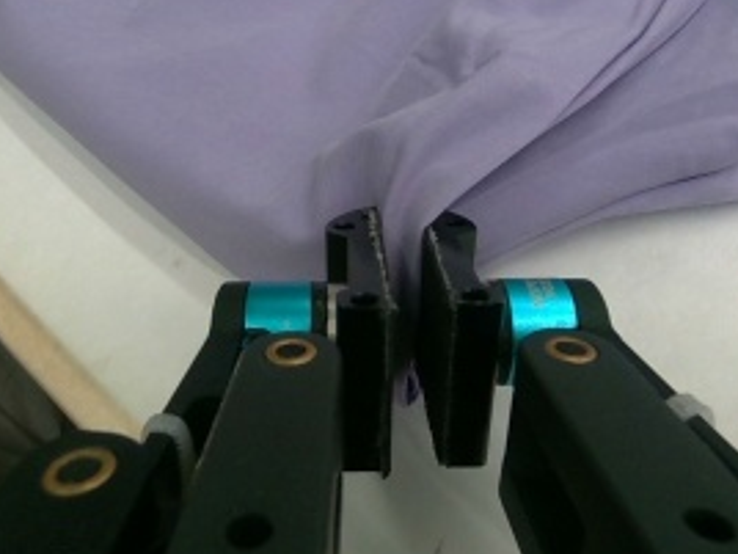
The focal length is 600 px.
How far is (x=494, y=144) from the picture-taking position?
0.102m

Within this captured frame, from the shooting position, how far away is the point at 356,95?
121 mm

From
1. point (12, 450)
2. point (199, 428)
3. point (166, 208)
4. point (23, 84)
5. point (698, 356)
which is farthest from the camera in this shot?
point (12, 450)

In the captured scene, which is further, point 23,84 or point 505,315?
point 23,84

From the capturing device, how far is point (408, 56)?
120 mm

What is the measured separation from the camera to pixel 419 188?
99 mm

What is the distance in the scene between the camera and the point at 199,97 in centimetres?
12.8

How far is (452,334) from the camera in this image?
7.3cm

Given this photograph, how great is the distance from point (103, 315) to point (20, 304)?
2.1 centimetres

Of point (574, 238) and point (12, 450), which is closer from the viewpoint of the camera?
point (574, 238)

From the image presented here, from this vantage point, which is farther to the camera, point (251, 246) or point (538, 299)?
point (251, 246)

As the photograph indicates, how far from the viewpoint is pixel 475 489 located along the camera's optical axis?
0.099 metres

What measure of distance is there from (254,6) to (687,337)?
0.118 metres

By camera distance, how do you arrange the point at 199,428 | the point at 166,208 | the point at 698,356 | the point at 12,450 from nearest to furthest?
the point at 199,428
the point at 698,356
the point at 166,208
the point at 12,450

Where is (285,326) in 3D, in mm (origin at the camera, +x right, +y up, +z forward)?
(-11, -6, 75)

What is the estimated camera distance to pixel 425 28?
0.409 feet

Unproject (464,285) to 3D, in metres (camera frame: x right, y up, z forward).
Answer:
(0.012, -0.001, 0.075)

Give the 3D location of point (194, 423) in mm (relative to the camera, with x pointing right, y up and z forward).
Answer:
(-19, -16, 63)

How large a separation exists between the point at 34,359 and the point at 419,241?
88 mm

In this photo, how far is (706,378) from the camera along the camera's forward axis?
104 mm

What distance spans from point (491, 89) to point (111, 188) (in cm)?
9.0

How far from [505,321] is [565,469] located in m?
0.024

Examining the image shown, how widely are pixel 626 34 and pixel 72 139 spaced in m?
0.127
